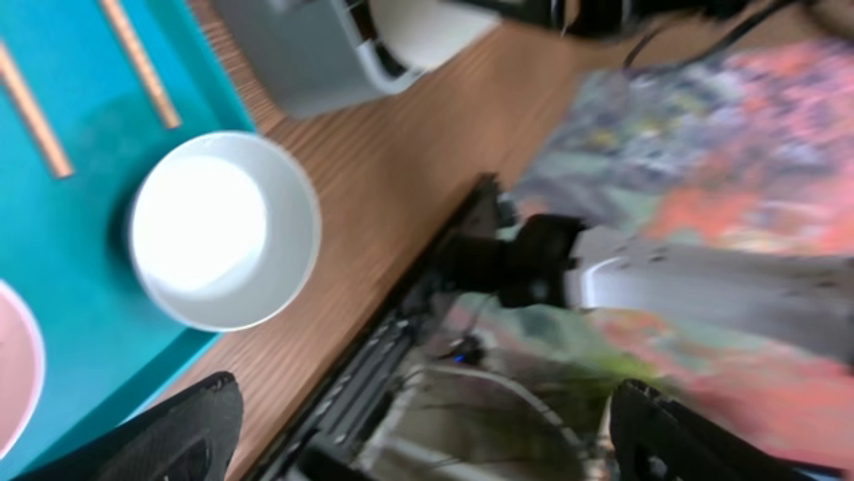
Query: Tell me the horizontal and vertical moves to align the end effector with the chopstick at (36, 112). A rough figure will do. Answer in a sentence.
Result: I'd say 8 inches left and 1 inch up.
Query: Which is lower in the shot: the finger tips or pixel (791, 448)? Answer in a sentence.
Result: Pixel (791, 448) is lower in the shot.
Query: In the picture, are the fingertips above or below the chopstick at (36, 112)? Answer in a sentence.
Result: In the picture, the fingertips are below the chopstick at (36, 112).
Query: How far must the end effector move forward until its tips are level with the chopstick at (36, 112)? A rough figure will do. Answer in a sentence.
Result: I'd say 6 inches.
